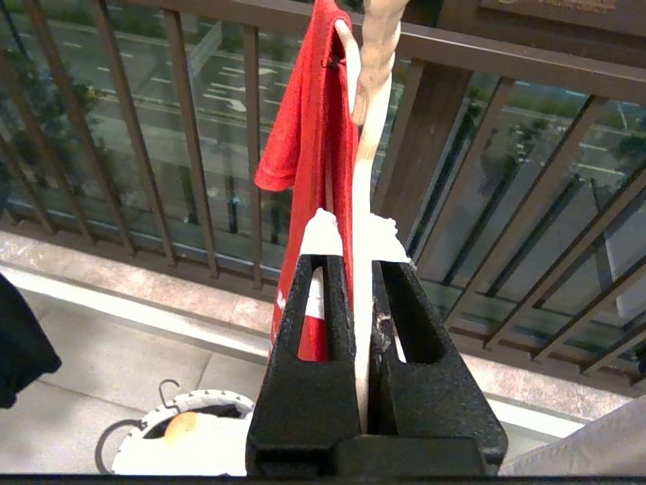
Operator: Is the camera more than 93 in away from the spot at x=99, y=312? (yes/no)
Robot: no
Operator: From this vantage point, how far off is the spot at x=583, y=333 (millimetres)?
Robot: 1083 mm
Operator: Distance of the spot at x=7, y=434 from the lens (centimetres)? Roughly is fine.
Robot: 127 cm
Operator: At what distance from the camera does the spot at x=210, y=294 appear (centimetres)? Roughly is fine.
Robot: 127 cm
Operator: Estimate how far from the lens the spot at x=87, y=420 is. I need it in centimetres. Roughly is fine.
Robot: 130 cm
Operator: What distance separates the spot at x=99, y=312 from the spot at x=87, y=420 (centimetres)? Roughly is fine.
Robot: 35 cm
